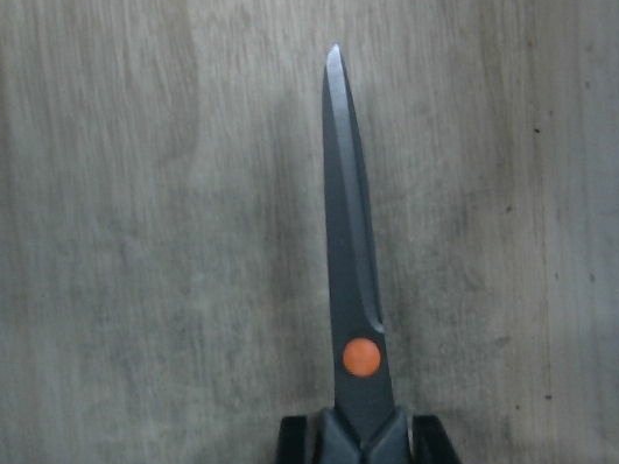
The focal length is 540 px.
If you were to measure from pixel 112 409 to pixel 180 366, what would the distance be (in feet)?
0.076

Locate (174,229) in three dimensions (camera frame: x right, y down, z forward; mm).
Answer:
(-39, -1, 156)

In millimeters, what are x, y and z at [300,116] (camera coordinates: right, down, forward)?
(-3, -34, 158)

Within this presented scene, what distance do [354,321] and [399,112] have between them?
64 millimetres

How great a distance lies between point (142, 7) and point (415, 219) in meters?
0.098

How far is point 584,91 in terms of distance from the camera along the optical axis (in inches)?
5.86

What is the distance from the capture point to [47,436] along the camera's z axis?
0.156 metres

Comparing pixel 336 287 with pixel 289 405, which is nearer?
pixel 336 287

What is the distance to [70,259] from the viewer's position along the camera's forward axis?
154mm

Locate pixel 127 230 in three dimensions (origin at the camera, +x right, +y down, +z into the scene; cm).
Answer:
(-5.2, 0.0, 15.5)

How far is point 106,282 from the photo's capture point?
0.509 ft

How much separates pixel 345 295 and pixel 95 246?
0.237 feet

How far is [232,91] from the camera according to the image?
0.510ft

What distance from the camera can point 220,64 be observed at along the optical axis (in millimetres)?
155

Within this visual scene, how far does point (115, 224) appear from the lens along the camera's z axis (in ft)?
0.506

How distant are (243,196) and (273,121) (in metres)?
0.023

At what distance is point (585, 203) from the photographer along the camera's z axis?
0.495 ft

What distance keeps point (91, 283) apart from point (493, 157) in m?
0.125

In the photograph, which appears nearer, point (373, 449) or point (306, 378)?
point (373, 449)

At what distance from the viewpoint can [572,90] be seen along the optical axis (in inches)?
6.07

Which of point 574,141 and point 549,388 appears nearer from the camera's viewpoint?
point 574,141
